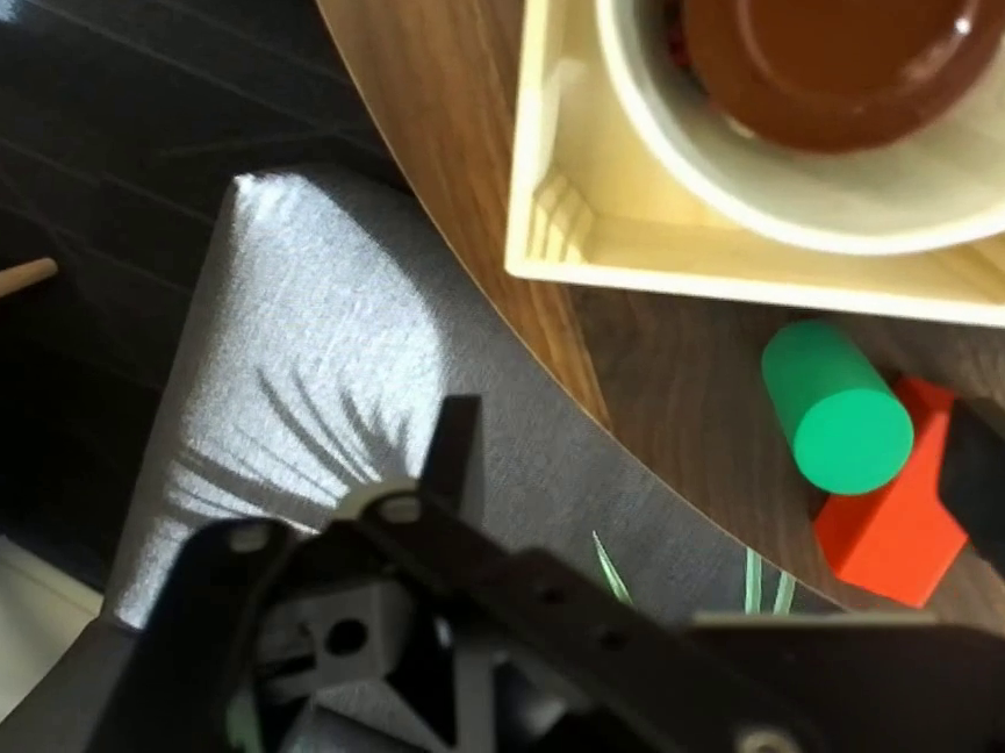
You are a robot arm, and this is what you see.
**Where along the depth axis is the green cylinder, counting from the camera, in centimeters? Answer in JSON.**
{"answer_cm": 20.5}

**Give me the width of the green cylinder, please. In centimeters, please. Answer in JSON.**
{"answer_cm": 2.8}

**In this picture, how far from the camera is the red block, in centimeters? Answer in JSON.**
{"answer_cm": 24.4}

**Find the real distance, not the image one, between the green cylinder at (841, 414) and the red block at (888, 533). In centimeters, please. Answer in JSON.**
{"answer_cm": 6.0}

